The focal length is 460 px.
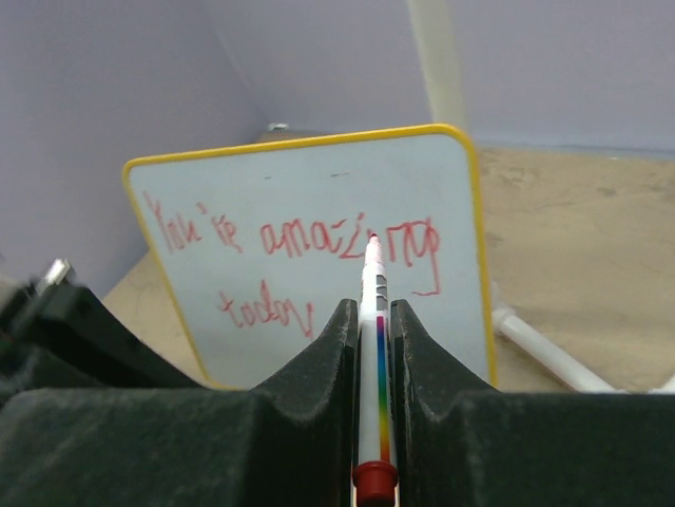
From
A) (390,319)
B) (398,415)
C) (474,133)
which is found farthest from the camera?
(474,133)

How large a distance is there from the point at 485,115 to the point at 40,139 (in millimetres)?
678

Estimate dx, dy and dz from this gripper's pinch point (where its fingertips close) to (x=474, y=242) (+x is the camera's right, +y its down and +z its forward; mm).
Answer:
(86, -36, 176)

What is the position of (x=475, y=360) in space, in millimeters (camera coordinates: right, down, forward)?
(114, 88, 368)

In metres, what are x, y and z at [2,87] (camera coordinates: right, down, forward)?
(-0.463, -0.230, 0.680)

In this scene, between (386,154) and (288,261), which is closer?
(386,154)

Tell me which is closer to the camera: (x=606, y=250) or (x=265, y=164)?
(x=265, y=164)

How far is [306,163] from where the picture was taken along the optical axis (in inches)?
14.26

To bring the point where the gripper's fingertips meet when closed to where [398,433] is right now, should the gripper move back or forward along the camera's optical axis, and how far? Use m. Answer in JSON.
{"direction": "back", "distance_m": 0.049}

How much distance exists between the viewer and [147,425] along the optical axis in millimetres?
34

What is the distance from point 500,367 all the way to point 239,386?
291mm

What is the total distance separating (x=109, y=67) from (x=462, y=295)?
0.721 metres

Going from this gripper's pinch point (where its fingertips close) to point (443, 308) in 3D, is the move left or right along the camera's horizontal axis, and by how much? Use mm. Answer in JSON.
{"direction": "right", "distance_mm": 73}

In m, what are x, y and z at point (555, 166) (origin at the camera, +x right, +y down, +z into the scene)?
(0.307, -0.123, 0.620)

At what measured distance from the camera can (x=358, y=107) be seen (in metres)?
0.858

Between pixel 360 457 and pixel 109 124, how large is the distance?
0.840 meters

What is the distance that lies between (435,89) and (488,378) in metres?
0.232

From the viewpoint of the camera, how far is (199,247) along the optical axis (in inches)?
18.30

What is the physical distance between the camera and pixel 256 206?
0.406 metres

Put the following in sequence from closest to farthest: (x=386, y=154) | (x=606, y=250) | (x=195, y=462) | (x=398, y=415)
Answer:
(x=195, y=462) → (x=398, y=415) → (x=386, y=154) → (x=606, y=250)

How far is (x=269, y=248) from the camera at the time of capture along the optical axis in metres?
0.421

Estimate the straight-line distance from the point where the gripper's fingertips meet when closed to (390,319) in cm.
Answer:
0.9

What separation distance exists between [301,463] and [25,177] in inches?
32.21

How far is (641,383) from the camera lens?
0.395m

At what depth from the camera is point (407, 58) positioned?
0.716 m

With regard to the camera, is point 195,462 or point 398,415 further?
point 398,415

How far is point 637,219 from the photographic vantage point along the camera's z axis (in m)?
0.512
